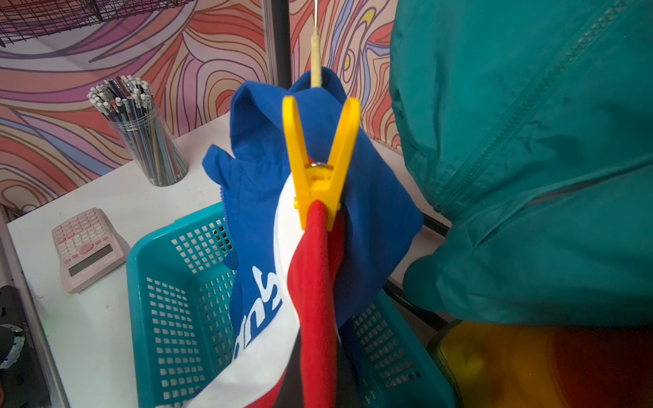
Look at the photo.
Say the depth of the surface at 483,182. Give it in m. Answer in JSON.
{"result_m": 0.206}
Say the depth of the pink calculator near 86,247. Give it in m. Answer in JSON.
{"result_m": 0.393}
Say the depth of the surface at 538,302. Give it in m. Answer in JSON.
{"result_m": 0.112}
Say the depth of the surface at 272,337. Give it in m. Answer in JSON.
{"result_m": 0.125}
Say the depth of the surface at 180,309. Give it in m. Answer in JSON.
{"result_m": 0.317}
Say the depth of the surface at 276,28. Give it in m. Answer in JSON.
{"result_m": 0.300}
